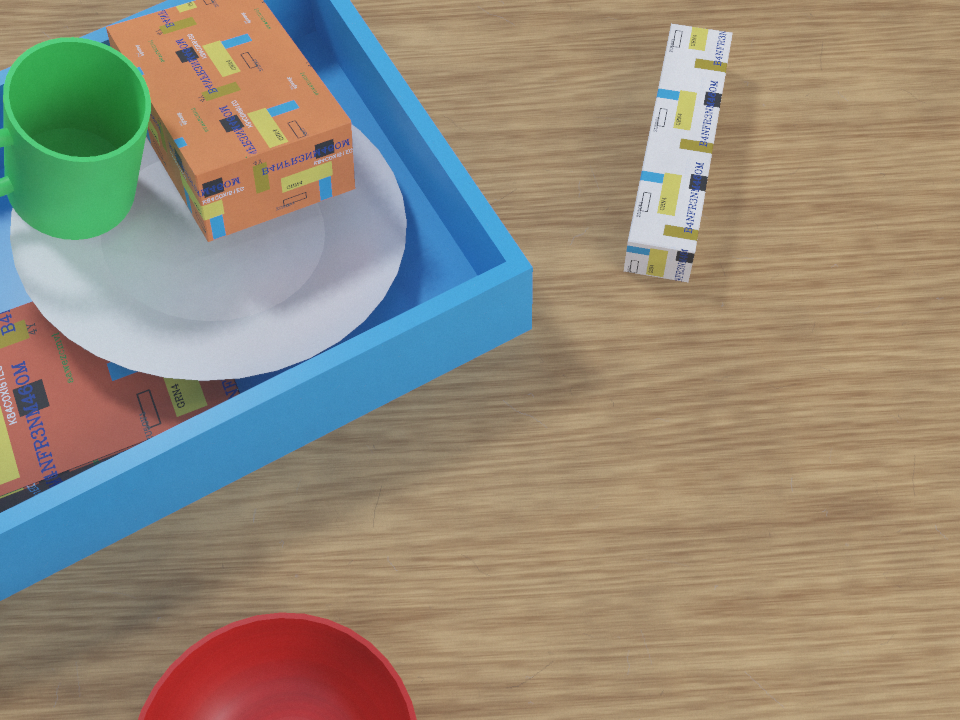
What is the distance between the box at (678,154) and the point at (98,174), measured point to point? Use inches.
14.1 inches
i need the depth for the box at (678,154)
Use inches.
32.4 inches
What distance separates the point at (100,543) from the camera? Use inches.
29.3 inches
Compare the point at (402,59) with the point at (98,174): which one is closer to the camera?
the point at (98,174)
